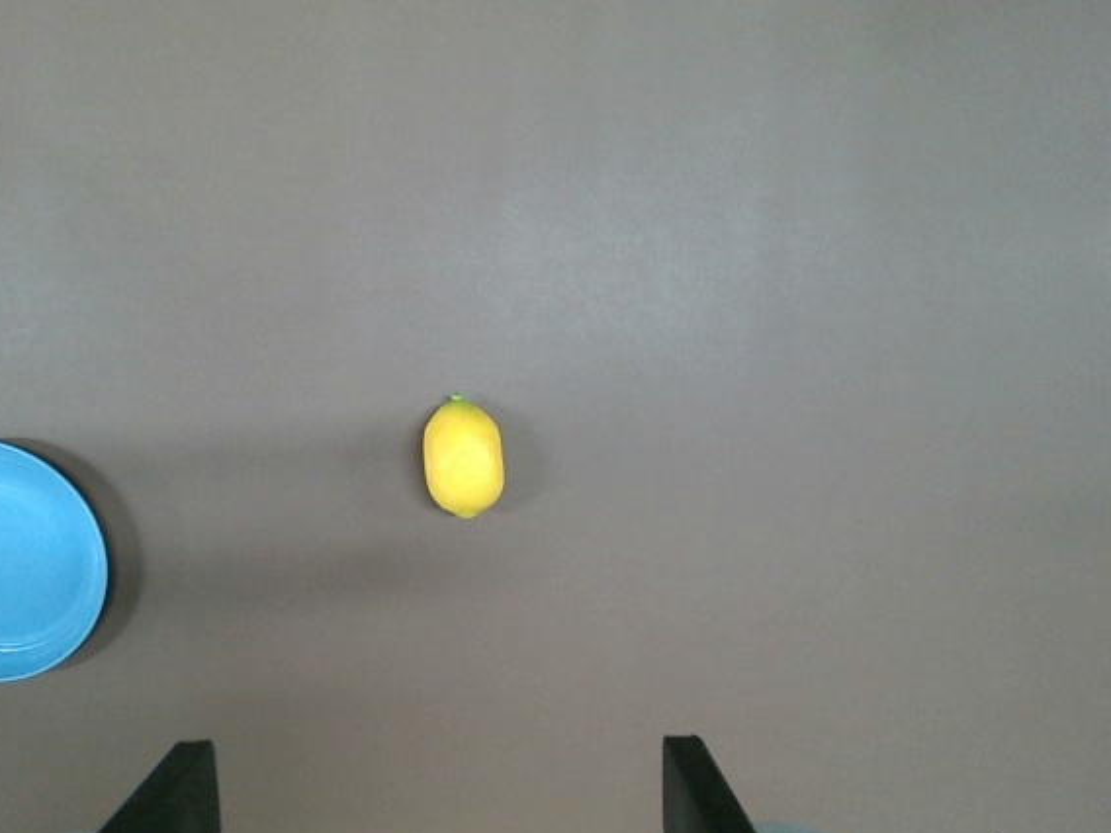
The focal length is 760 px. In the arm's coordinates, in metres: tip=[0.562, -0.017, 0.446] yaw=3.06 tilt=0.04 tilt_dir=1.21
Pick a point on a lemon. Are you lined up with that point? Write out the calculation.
Lemon: at (462, 454)
Spot straight below the gripper: (477, 472)
Gap right in the image ~ -0.010 m
Gap up in the image ~ 0.013 m
Image right, in the arm's axes = (cos(yaw), sin(yaw)) = (cos(3.06), sin(3.06)) = (-0.997, 0.082)
Image up, in the arm's axes = (-sin(yaw), cos(yaw)) = (-0.082, -0.997)
Move = gap right * image right + gap up * image up = -0.010 * (-0.997, 0.082) + 0.013 * (-0.082, -0.997) = (0.009, -0.014) m
Goal = tip + move = (0.562, -0.017) + (0.009, -0.014) = (0.571, -0.031) m
Length of the move = sqrt(0.009**2 + (-0.014)**2) = 0.017 m
Lined up (within 0.02 m)? 0.017 < 0.02, so yes
